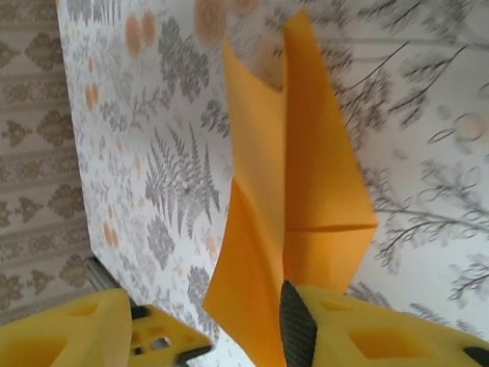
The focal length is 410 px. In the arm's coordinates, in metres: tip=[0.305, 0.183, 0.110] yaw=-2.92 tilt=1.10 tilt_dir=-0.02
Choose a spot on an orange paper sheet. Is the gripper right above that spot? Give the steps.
Orange paper sheet: pixel (300, 226)
Where the gripper would land: (461, 219)
Offset right in the picture: about -0.072 m
Offset up in the picture: about -0.027 m
Picture right, in the arm's axes = (cos(yaw), sin(yaw)) = (cos(-2.92), sin(-2.92)) = (-0.976, -0.220)
Picture up, in the arm's axes = (-sin(yaw), cos(yaw)) = (0.220, -0.976)
Move = offset right * picture right + offset up * picture up = -0.072 * (-0.976, -0.220) + (-0.027) * (0.220, -0.976) = (0.064, 0.042) m
New position = tip + move = (0.305, 0.183) + (0.064, 0.042) = (0.369, 0.225) m
Distance to move = sqrt(0.064^2 + 0.042^2) = 0.077 m
Lined up (within 0.02 m)? 0.077 >= 0.02, so no
